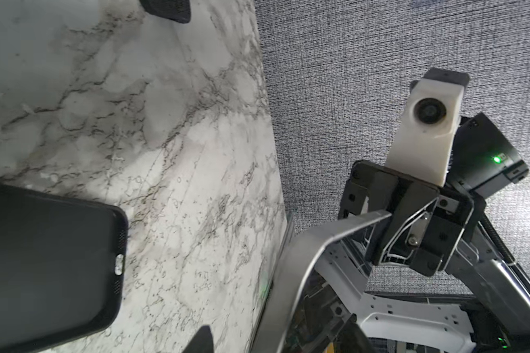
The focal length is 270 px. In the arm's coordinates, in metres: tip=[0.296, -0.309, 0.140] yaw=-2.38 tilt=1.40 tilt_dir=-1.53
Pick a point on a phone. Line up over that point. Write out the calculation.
Phone: at (1, 262)
Going straight down, the gripper lands at: (274, 341)
Error right in the picture: about -0.008 m
Error up in the picture: about 0.028 m
Picture right, in the arm's axes = (cos(yaw), sin(yaw)) = (cos(-2.38), sin(-2.38)) = (-0.724, -0.690)
Picture up, in the arm's axes = (-sin(yaw), cos(yaw)) = (0.690, -0.724)
Move = error right * picture right + error up * picture up = -0.008 * (-0.724, -0.690) + 0.028 * (0.690, -0.724) = (0.025, -0.015) m
New position = tip + move = (0.296, -0.309) + (0.025, -0.015) = (0.321, -0.324) m
Length of the move = sqrt(0.025^2 + (-0.015)^2) = 0.029 m
Lined up already (within 0.02 m)? 0.029 >= 0.02, so no
